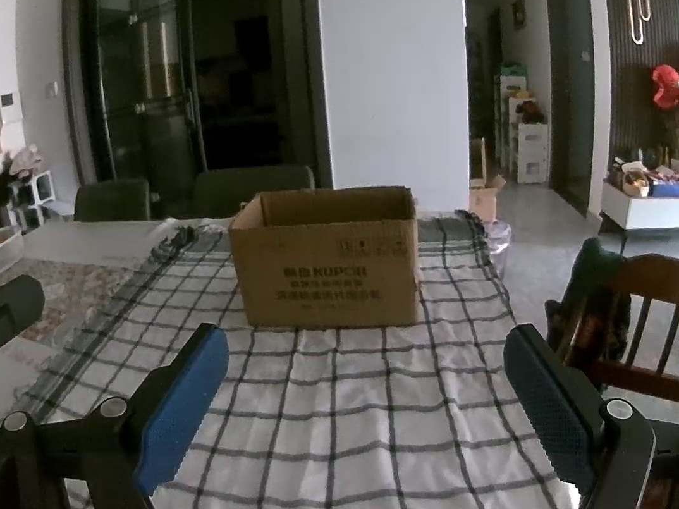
The depth of the cardboard box located at (316, 255) is 0.45 metres.
The width across the cardboard box located at (316, 255) works out to 0.23 metres.
